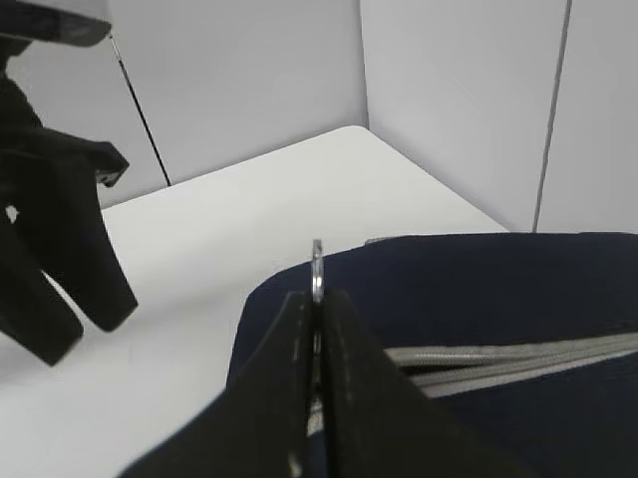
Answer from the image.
> Guess how far the spot at (511,160) is from the lens.
About 527 mm.
> Give the depth of the spot at (243,283) relative to the camera.
About 562 mm.
> how much further is the spot at (148,382) than the spot at (390,378) from the cam
About 389 mm.
> is the spot at (280,451) behind the spot at (419,208) depth-wise
(yes/no)
No.
